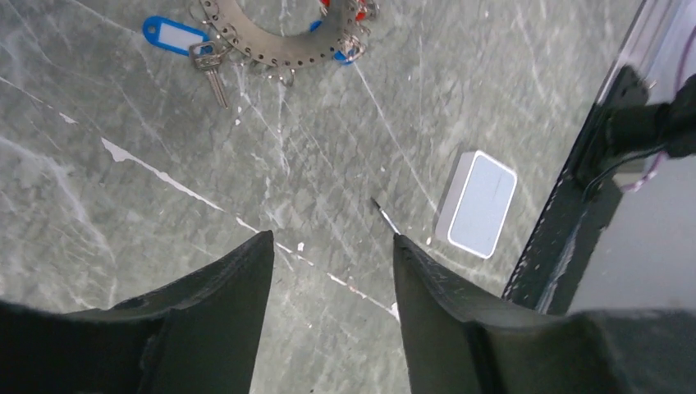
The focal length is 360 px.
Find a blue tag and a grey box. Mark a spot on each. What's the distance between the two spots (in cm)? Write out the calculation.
Blue tag: pixel (167, 34), depth: about 27.3 cm
Grey box: pixel (484, 180), depth: about 38.3 cm
Difference in the image plane: about 30.8 cm
Depth difference = 38.3 - 27.3 = 11.0 cm
Straight-line distance = sqrt(difference in the image plane^2 + depth difference^2) = sqrt(30.8^2 + 11.0^2) = 32.7 cm
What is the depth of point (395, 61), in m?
0.357
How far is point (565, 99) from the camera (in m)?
0.464
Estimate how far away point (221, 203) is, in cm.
29.5
